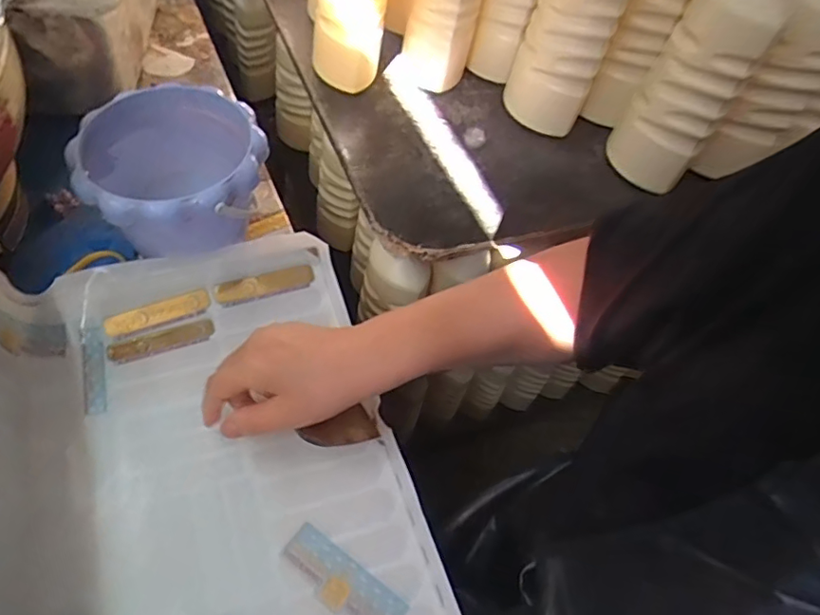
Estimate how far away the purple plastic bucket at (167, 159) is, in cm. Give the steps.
Endpoints: (65, 157), (268, 157)
Actual span ≈ 18.4 cm
Apparent span = 268 − 65 = 203 px
Focal length ≈ 550 px
Distance = focal length × actual span ÷ apparent span = 550 × 18.4 ÷ 203 = 49.9 cm
